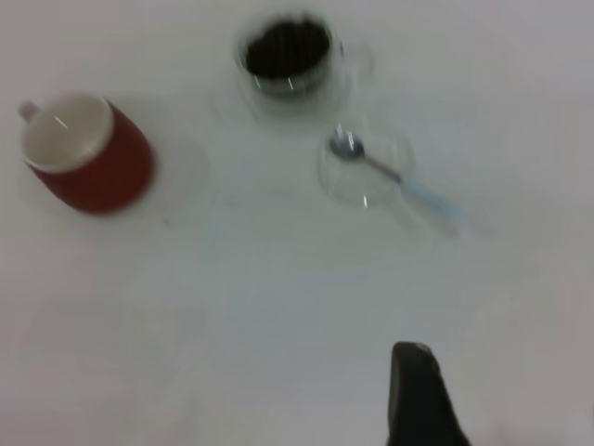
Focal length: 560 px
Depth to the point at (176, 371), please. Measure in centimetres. 44.3 cm
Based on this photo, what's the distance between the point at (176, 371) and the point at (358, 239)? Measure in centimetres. 17.9 cm
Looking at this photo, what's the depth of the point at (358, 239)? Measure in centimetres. 46.4 cm
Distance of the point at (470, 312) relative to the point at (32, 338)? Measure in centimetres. 35.3 cm
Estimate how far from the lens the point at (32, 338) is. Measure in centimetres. 47.4 cm
